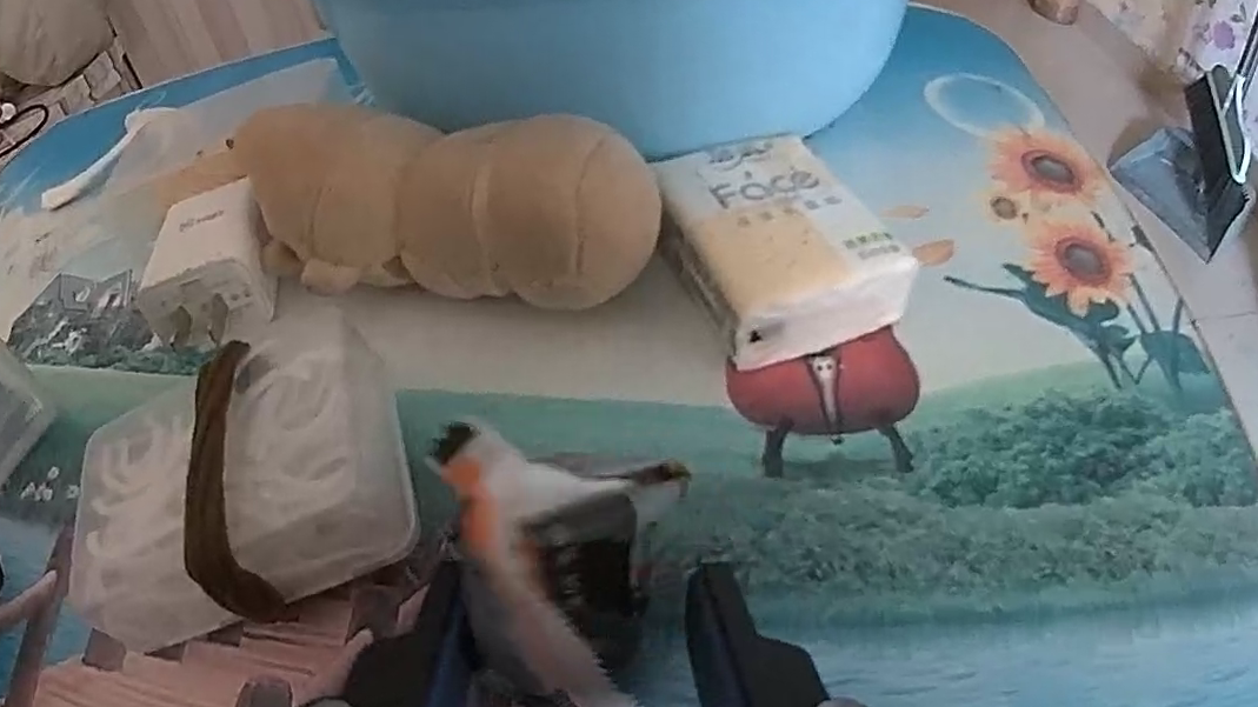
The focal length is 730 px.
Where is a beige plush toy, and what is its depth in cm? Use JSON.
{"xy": [463, 224], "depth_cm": 15.0}
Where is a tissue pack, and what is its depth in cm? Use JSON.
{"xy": [780, 235], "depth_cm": 15.3}
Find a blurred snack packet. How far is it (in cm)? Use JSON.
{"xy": [557, 541], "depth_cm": 10.6}
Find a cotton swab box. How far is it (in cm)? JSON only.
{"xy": [251, 471], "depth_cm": 12.2}
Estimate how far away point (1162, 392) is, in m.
0.140
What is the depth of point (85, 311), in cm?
21.3
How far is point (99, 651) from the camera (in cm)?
13.3
